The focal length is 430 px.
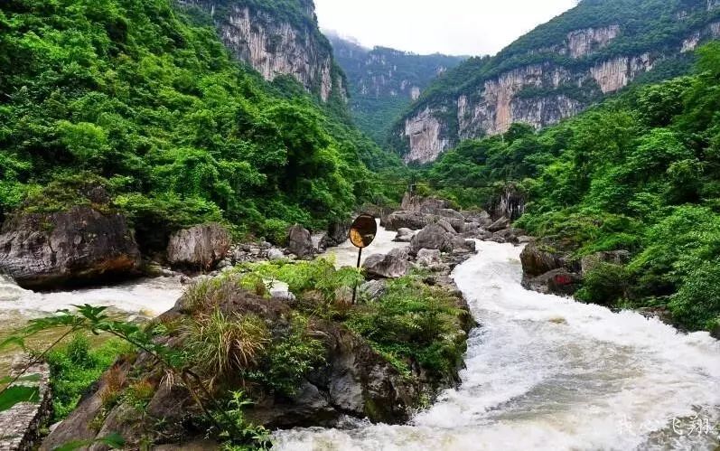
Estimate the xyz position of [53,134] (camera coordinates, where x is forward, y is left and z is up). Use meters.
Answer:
(15.06, 10.75, 3.20)

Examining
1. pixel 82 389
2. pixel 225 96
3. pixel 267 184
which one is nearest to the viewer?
pixel 82 389

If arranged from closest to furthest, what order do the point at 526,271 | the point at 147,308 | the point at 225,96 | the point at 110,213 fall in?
the point at 147,308 < the point at 110,213 < the point at 526,271 < the point at 225,96

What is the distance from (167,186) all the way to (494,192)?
1536 inches

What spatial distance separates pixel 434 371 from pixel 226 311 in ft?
11.8

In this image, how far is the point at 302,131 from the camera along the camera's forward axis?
79.4ft

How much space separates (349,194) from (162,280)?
17049 mm

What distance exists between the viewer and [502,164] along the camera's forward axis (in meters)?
65.3

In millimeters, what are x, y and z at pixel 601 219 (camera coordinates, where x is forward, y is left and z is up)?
(17516, -9850, 258)

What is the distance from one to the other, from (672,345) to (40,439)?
11.2 metres

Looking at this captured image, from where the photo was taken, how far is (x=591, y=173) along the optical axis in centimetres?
2597

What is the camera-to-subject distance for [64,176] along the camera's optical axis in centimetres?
1361

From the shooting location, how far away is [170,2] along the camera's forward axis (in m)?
52.9

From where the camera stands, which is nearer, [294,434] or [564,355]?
[294,434]

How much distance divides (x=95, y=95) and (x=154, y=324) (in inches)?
673

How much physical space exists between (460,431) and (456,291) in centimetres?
635

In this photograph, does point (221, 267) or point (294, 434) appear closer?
point (294, 434)

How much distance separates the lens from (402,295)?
8391mm

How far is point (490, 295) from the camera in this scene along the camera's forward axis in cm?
1459

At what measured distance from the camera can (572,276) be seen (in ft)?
46.2

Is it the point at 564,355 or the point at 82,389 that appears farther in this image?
the point at 564,355

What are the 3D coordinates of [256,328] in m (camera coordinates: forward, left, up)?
(5.29, 1.28, -1.27)

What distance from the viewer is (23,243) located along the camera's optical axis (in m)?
11.5
